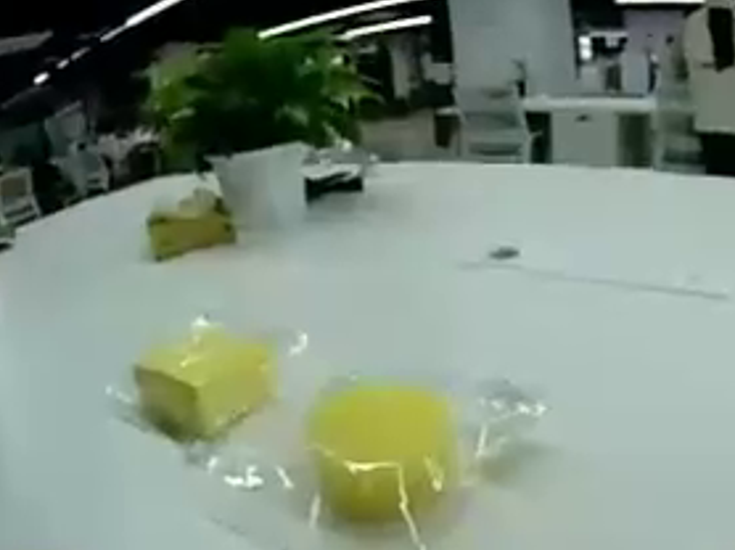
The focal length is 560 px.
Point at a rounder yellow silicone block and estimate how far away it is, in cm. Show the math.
Position in the image: (384, 440)
Opposite edges: (313, 453), (456, 453)
Span in pixels = 456 - 313 = 143 px
Physical span ≈ 6.8 cm
Depth = focal length × physical span / span in pixels = 560 × 6.8 / 143 = 26.6 cm
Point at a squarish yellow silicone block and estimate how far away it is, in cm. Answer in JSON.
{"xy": [202, 384], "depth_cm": 33.3}
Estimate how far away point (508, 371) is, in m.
0.378
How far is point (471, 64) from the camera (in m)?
5.233
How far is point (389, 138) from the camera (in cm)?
539.3
